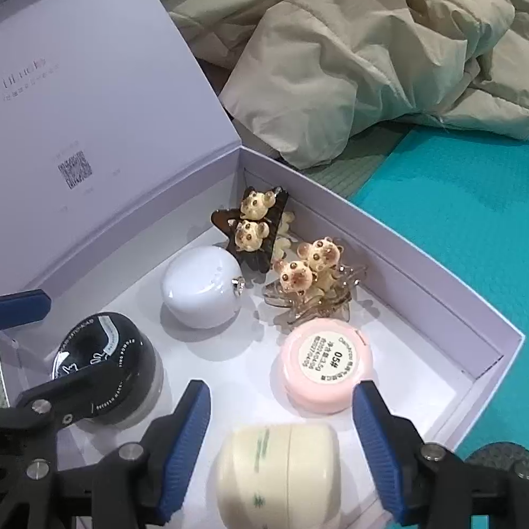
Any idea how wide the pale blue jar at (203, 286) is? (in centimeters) 4.7 centimeters, roughly.
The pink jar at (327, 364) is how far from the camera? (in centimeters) Roughly 16.2 centimeters from the viewpoint.
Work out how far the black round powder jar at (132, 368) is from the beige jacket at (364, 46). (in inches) I get 11.6 inches.
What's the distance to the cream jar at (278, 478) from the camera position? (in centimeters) The depth is 10.4 centimeters.
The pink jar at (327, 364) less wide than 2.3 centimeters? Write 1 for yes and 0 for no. 0
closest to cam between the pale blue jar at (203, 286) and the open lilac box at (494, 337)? The open lilac box, it seems.
